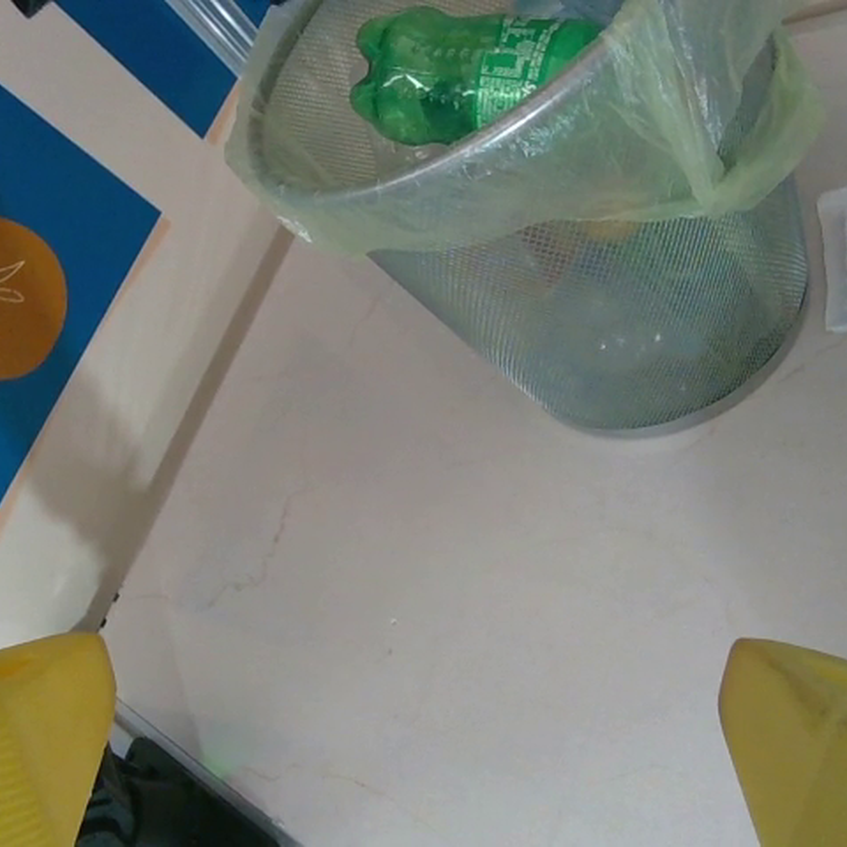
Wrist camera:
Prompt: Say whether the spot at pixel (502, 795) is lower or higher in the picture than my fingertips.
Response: lower

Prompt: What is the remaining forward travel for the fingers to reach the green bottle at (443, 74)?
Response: 277 mm

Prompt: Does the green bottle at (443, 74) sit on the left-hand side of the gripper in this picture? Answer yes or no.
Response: no

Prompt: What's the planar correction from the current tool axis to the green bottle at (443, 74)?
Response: right: 12 mm and up: 73 mm

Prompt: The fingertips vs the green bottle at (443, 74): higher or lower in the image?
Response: lower

